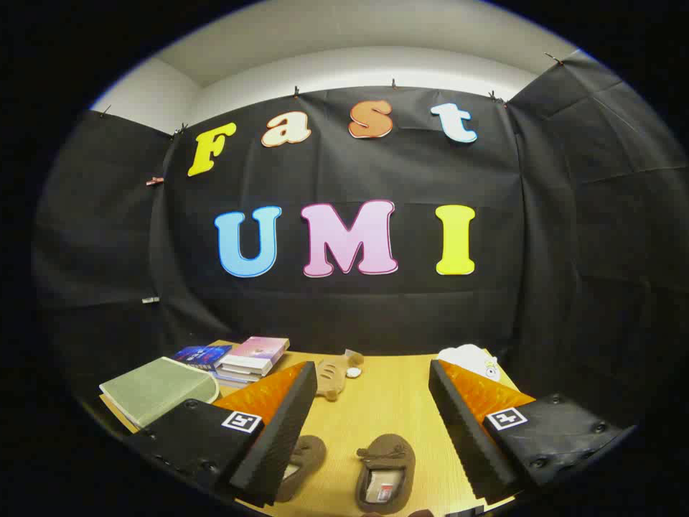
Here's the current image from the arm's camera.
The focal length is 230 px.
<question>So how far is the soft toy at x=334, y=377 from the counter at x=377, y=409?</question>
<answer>About 6.0 inches, straight-line.</answer>
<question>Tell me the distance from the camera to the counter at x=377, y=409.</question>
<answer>Approximately 17.5 inches.</answer>
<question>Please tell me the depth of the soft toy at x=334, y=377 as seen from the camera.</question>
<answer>Its depth is about 21.5 inches.</answer>
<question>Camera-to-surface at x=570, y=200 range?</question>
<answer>About 22.8 inches from the camera.</answer>
